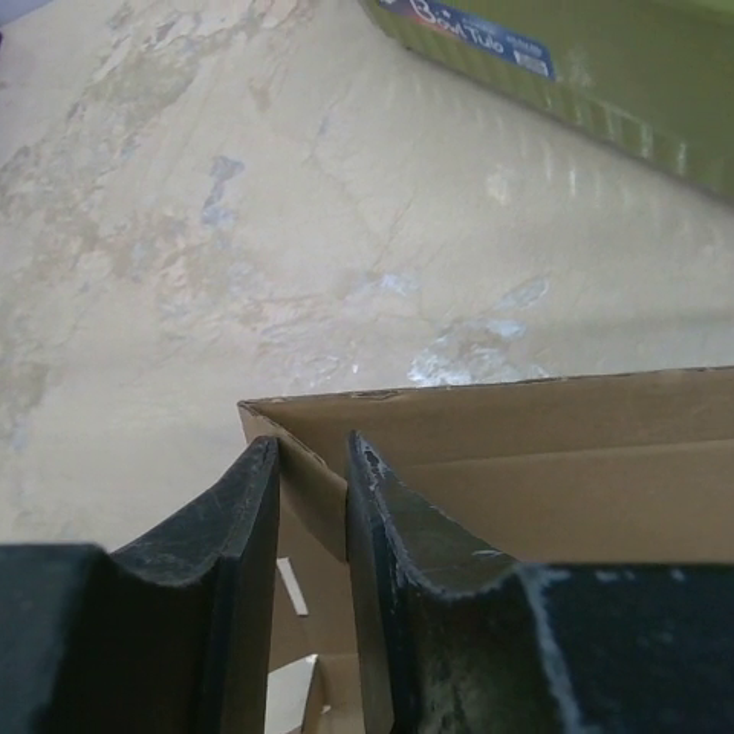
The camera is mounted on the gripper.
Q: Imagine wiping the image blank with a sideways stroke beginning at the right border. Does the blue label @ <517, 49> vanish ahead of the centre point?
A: yes
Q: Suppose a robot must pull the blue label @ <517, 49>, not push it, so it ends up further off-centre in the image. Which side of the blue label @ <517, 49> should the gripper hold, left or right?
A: right
